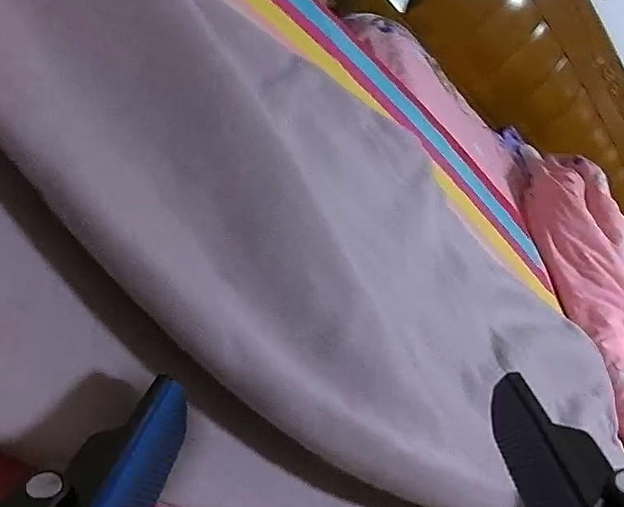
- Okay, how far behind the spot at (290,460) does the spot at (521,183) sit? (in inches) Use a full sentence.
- From the viewpoint, the spot at (521,183) is farther than the spot at (290,460) by approximately 54.3 in.
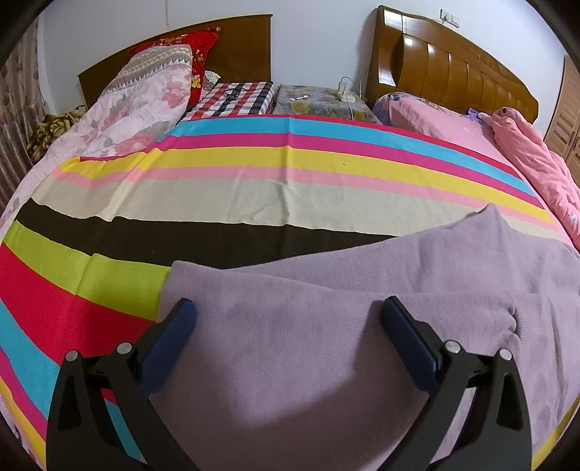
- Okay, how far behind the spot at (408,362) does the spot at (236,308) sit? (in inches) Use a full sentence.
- From the viewpoint, the spot at (236,308) is farther than the spot at (408,362) by approximately 1.5 in.
